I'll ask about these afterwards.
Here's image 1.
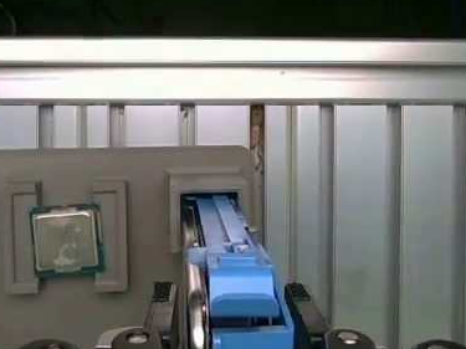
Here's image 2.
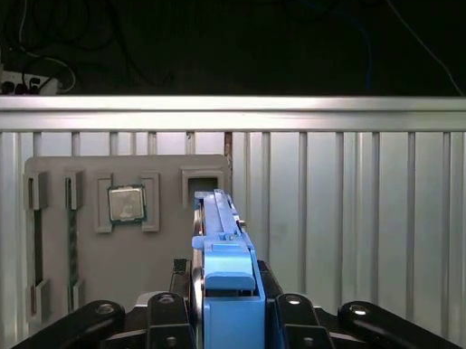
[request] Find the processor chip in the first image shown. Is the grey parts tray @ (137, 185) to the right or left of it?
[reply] right
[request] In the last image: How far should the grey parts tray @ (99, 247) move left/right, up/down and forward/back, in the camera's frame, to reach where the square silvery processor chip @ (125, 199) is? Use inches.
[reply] 1.1 to the right, then 2.0 up, then 0.4 back
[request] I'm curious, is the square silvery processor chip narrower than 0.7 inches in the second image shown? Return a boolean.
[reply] False
